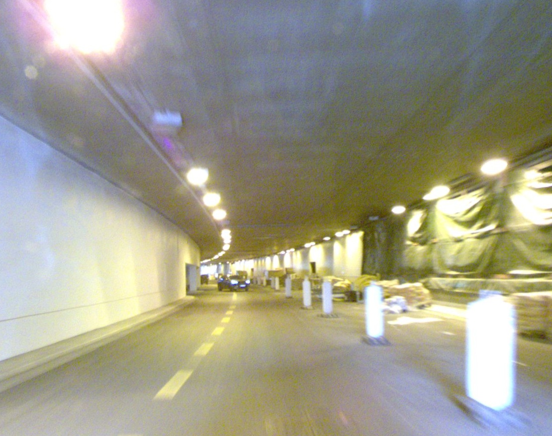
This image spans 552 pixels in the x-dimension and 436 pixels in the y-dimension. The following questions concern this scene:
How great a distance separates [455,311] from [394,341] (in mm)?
7278

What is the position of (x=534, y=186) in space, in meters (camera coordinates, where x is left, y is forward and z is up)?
(-6.52, 11.92, 0.74)

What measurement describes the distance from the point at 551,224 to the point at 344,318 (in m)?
6.78

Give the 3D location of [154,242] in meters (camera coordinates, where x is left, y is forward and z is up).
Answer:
(5.34, 19.41, -1.08)

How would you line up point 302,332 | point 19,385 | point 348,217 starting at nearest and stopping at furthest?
point 19,385 → point 302,332 → point 348,217

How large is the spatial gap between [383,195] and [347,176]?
14.3ft

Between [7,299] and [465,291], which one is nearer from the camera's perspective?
[7,299]

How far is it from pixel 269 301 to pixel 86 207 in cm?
1426

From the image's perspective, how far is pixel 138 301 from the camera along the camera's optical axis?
53.2 feet

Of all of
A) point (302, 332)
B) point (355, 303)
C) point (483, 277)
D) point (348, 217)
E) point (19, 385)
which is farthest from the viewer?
point (348, 217)

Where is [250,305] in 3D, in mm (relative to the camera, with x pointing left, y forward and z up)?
(1327, 22371, -4436)

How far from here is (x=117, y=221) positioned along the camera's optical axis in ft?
47.0

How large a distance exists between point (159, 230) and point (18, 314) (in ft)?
41.2

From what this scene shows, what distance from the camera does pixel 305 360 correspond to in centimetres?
830

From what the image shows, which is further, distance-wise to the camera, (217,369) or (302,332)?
(302,332)

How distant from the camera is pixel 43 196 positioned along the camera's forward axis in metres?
9.47

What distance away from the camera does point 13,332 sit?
7.88 m

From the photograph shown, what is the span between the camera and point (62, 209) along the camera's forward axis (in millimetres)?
10287

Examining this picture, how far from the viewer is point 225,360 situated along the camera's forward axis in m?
8.39

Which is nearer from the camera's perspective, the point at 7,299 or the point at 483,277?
the point at 7,299

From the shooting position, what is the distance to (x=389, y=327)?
12709 mm

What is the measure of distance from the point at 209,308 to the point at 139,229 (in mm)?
6257

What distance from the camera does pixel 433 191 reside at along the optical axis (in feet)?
53.9
